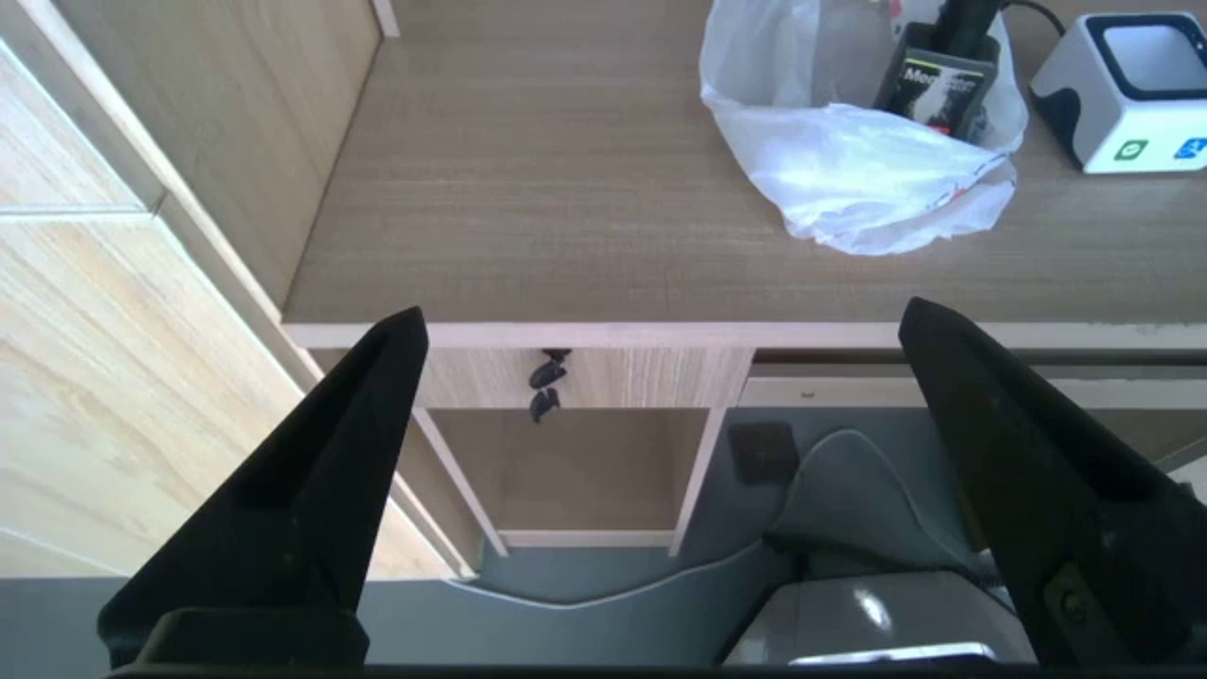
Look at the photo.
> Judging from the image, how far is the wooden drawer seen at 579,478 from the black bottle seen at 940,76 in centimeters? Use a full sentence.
Measured point to point, the wooden drawer seen at 579,478 and the black bottle seen at 940,76 are 74.0 centimetres apart.
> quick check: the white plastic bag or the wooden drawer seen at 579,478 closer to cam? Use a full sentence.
The white plastic bag and the wooden drawer seen at 579,478 differ in depth, and the closer of them is the white plastic bag.
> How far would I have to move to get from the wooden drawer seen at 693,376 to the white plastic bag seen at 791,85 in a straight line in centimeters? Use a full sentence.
The segment joining the wooden drawer seen at 693,376 and the white plastic bag seen at 791,85 has a length of 24.0 centimetres.
